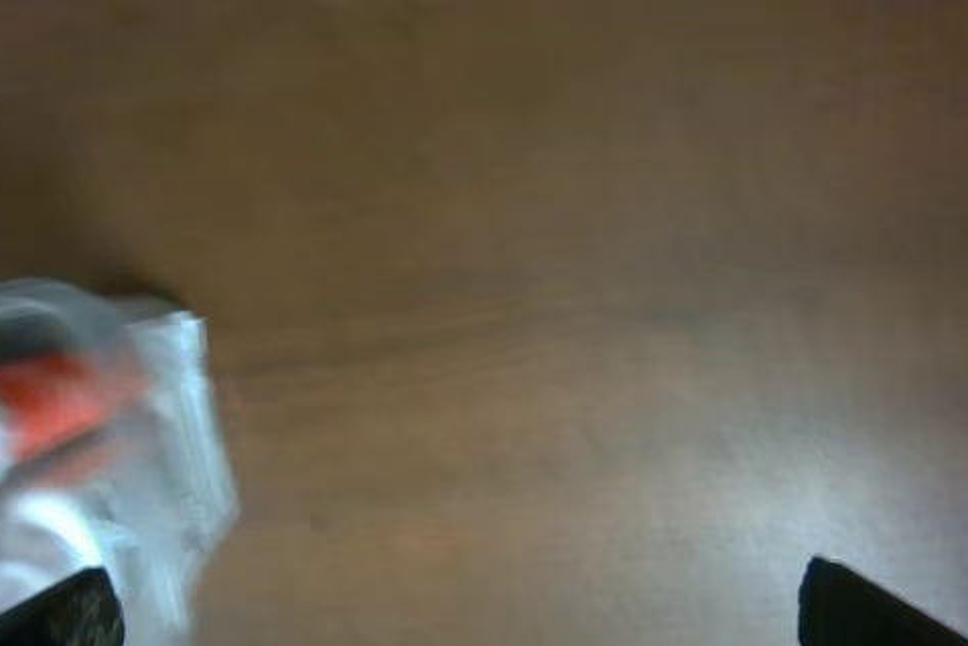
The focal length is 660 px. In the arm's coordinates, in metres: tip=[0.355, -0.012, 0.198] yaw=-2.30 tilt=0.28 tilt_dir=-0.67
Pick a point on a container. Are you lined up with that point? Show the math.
Container: pixel (112, 498)
Going straight down, the gripper lands at: (445, 373)
Error right in the image ≈ -0.108 m
Error up in the image ≈ -0.027 m
Image right, in the arm's axes = (cos(yaw), sin(yaw)) = (cos(-2.30), sin(-2.30)) = (-0.666, -0.746)
Image up, in the arm's axes = (-sin(yaw), cos(yaw)) = (0.746, -0.666)
Move = error right · image right + error up · image up = -0.108 · (-0.666, -0.746) + (-0.027) · (0.746, -0.666) = (0.052, 0.099) m
Target = tip + move = (0.355, -0.012) + (0.052, 0.099) = (0.407, 0.087) m
Distance to move = √(0.052² + 0.099²) = 0.112 m
Lined up (within 0.02 m)? 0.112 ≥ 0.02, so no
